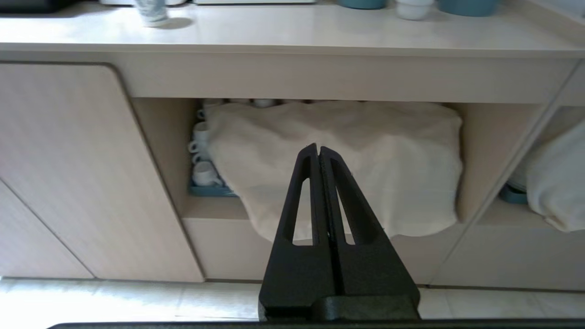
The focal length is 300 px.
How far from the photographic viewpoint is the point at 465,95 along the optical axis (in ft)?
1.810

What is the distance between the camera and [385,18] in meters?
0.611

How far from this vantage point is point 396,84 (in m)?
0.540

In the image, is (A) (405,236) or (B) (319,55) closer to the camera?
(B) (319,55)

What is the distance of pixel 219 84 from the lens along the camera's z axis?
0.551 m

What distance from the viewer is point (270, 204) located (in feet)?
2.752

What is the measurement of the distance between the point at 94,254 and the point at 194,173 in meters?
0.460

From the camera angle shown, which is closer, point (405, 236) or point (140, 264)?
point (405, 236)

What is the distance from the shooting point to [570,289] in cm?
106.0

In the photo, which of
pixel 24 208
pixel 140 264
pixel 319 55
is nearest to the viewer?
pixel 319 55

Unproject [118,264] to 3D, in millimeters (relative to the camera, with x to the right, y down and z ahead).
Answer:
(-597, 335, 1002)

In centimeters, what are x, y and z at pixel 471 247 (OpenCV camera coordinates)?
(53.9, 24.7, 89.5)

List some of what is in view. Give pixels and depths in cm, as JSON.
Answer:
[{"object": "white cloth", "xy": [372, 161], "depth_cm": 78.0}]

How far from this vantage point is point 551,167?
77.1cm

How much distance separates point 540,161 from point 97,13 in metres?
1.120

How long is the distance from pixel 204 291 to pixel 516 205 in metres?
1.065

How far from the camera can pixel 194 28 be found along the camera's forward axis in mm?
557

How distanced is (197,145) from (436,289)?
0.978 m
